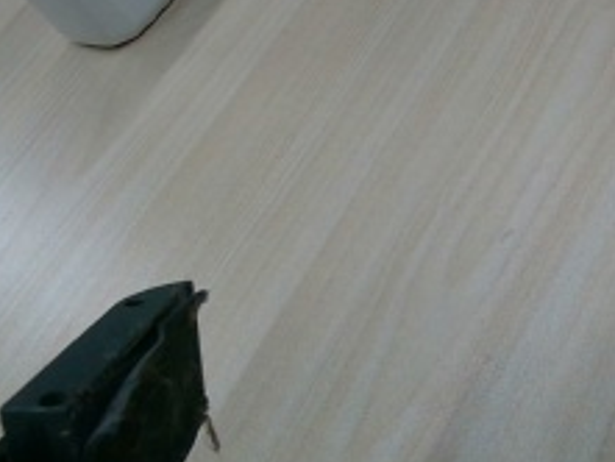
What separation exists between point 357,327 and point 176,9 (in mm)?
211

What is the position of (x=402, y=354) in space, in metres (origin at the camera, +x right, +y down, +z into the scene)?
(0.024, 0.032, 0.151)

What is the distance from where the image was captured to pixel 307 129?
215 mm

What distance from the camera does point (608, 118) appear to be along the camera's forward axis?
0.521ft

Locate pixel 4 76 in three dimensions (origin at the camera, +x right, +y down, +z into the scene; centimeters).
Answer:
(-16.4, -8.4, 35.8)

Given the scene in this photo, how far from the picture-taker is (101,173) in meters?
0.260

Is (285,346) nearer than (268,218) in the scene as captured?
Yes

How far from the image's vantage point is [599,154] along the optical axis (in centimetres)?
15.4

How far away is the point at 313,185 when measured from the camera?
0.199 m

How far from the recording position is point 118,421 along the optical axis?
2.88 inches

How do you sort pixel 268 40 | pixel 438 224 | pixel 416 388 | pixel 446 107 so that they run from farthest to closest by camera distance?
pixel 268 40 > pixel 446 107 > pixel 438 224 > pixel 416 388

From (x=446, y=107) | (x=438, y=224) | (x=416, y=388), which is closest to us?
(x=416, y=388)

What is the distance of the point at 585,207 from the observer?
14.8cm

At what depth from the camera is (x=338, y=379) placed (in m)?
0.156

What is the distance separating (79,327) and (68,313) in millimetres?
10

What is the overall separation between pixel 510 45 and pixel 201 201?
117 millimetres

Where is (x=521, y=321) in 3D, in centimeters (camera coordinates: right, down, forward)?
(5.2, 2.2, 14.0)

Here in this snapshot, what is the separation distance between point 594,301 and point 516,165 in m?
0.047

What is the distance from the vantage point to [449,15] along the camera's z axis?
212 mm

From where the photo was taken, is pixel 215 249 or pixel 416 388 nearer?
pixel 416 388

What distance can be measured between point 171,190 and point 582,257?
0.491 feet

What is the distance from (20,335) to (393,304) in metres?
0.144

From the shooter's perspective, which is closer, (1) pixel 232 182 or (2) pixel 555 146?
(2) pixel 555 146
